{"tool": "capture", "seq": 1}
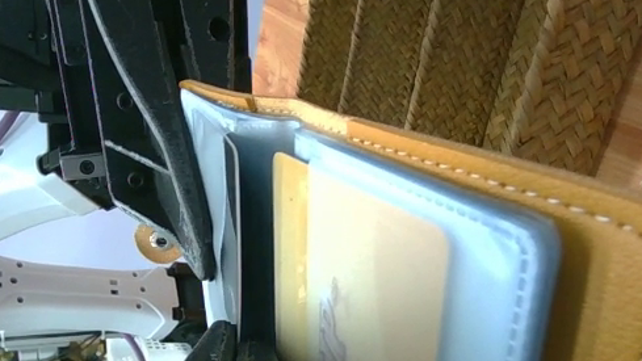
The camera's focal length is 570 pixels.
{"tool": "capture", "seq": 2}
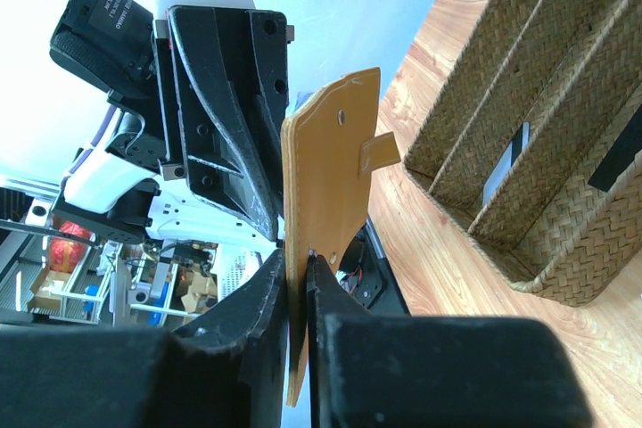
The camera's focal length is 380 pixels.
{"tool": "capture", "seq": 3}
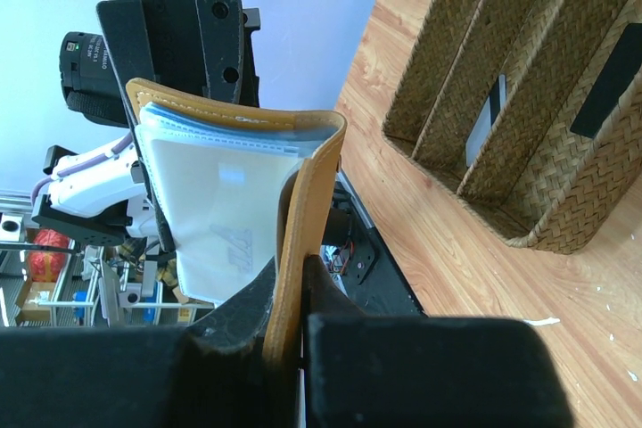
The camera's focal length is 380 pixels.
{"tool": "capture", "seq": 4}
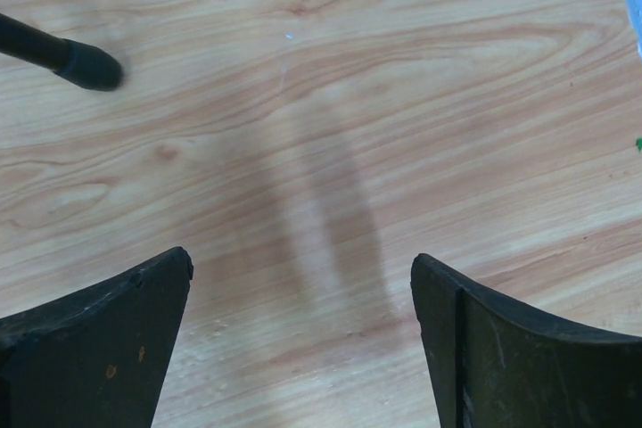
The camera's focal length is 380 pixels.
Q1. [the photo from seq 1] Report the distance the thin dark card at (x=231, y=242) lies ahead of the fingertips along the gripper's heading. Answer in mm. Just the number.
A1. 19

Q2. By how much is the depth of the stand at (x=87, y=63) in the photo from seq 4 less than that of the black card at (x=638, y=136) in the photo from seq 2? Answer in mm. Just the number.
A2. 136

